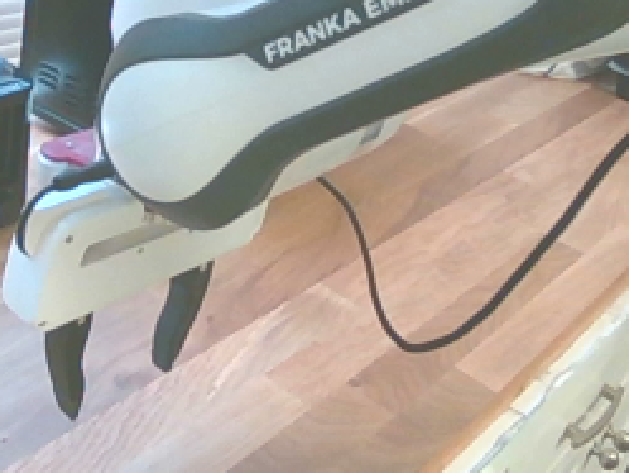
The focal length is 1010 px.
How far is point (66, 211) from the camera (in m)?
0.567
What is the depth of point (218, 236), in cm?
67.5
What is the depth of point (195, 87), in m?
0.429
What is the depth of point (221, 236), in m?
0.677
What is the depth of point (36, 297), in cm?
57.0
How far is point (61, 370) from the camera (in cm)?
64.8
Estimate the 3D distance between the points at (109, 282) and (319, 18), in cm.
27.3
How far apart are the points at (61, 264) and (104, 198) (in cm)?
4.6
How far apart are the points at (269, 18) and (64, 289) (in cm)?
24.4
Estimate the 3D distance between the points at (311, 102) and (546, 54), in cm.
9.1
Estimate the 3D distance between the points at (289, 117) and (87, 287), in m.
0.233
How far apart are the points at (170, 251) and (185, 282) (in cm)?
5.6
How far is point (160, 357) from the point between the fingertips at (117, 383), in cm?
4.0
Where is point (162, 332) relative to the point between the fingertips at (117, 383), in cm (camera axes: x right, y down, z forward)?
3.1, -3.1, 1.9
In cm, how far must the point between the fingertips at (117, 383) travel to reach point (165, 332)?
4.8
